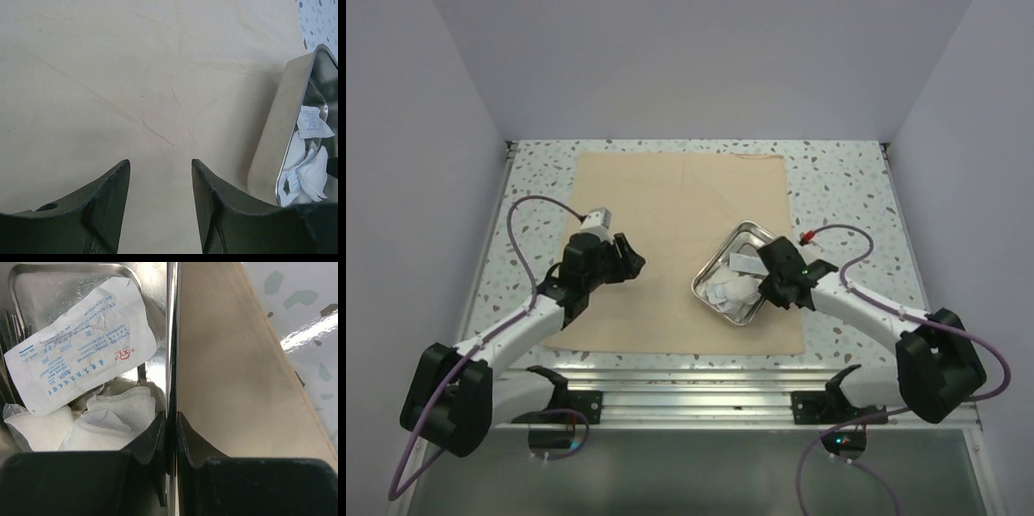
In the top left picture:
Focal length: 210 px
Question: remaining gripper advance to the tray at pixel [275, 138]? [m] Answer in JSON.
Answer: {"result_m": 0.078}

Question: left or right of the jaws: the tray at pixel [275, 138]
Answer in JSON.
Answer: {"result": "right"}

